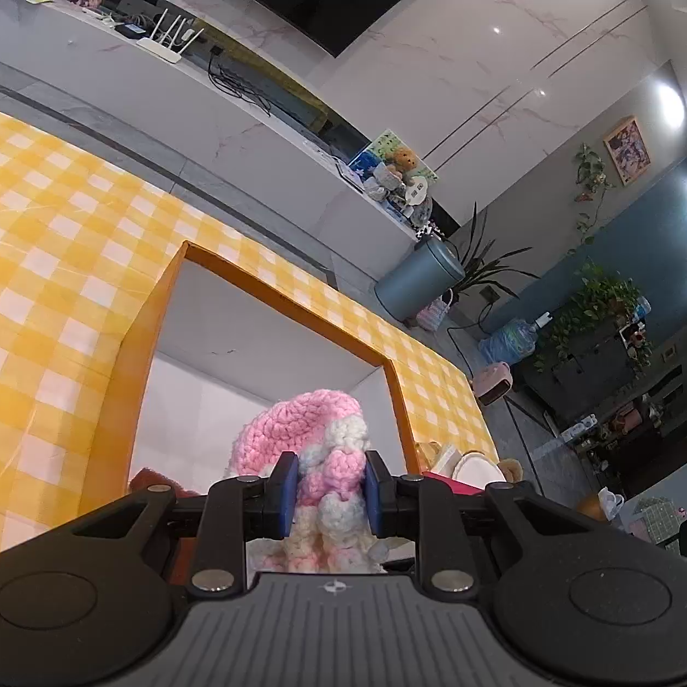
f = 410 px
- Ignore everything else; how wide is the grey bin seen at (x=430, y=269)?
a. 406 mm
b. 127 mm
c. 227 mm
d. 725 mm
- c.
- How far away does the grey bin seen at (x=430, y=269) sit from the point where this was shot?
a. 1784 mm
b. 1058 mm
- a.
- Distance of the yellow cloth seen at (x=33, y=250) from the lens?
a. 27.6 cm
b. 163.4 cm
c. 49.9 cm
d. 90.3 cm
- a.
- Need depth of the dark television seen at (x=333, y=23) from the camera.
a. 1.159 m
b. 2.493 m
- a.
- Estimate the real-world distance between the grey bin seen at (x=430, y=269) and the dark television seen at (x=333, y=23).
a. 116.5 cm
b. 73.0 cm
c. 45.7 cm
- a.
